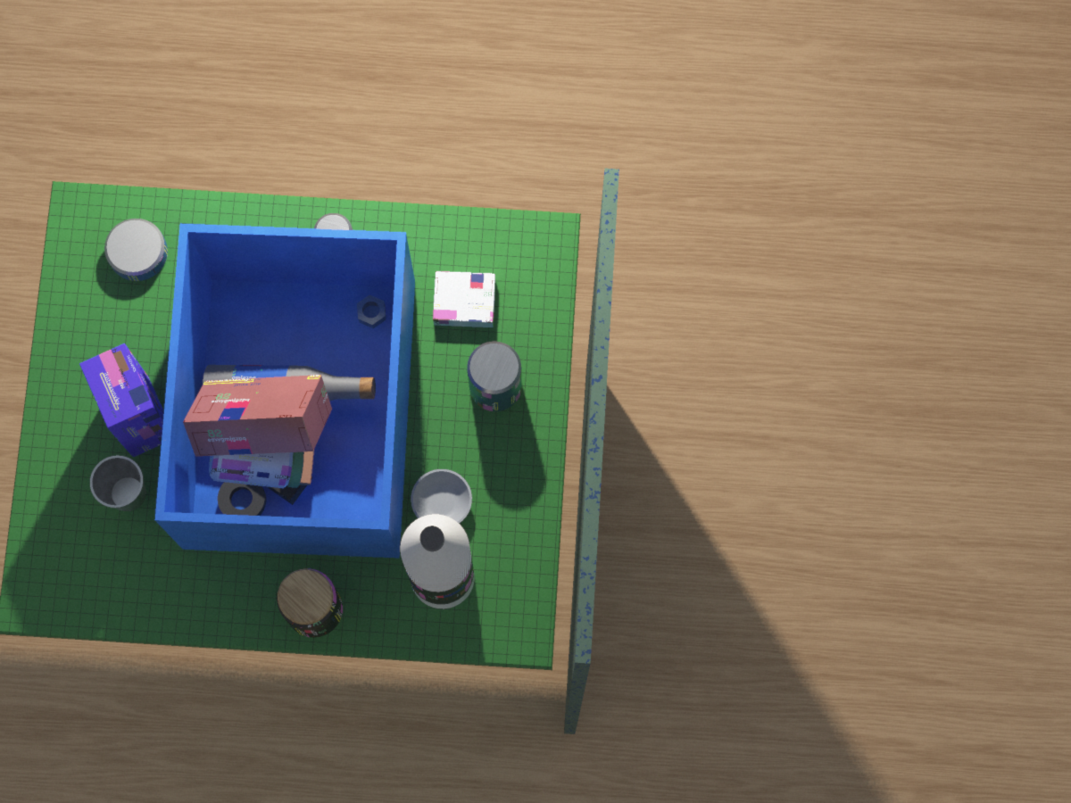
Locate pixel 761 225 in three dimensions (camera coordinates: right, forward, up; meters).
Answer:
(0.429, 3.991, 0.334)

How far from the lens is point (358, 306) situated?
297.3 centimetres

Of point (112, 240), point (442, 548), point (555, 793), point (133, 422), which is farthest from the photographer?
point (555, 793)

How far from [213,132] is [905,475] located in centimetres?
146.0

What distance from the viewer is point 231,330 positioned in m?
2.986

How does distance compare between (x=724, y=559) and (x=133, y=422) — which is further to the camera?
(x=724, y=559)

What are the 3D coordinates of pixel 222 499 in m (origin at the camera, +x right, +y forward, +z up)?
(-0.432, 2.909, -0.135)

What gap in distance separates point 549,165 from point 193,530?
148.0 centimetres

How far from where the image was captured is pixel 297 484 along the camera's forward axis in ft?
9.284

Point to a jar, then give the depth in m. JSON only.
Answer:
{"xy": [310, 602], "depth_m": 2.769}

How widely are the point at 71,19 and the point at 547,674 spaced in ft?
5.151

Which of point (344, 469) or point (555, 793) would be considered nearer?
point (344, 469)

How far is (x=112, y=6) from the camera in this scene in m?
4.097

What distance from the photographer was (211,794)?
373.9 centimetres

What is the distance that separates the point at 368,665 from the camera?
3.793 metres

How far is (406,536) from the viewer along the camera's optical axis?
8.764ft

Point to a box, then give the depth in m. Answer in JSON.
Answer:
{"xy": [464, 299], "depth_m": 2.971}

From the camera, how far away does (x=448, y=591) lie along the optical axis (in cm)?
275.4

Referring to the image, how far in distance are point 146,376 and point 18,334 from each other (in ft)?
3.603
